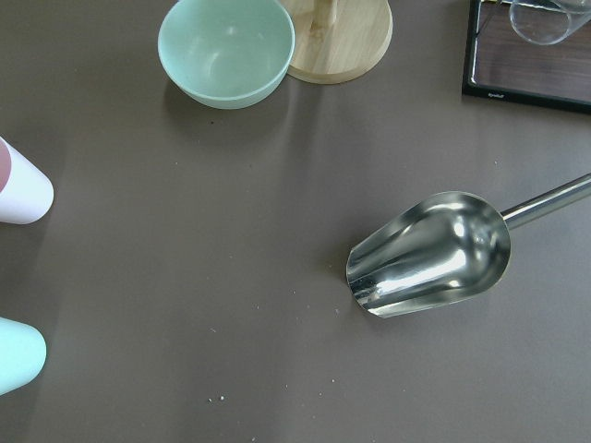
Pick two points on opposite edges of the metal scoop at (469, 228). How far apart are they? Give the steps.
Actual size ≈ 9.0 cm
Endpoints: (460, 192), (484, 289)
Size in pixels = sqrt((484 - 460)^2 + (289 - 192)^2) = 100 px
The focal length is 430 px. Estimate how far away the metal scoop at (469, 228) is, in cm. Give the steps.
Distance from the camera = focal length * actual size / size in pixels = 430 * 9.0 / 100 = 38.7 cm
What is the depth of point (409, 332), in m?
0.404
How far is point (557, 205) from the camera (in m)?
0.380
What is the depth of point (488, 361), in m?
0.398
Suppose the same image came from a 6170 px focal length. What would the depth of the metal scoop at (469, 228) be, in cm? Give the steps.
Distance from the camera = focal length * actual size / size in pixels = 6170 * 9.0 / 100 = 555.3 cm
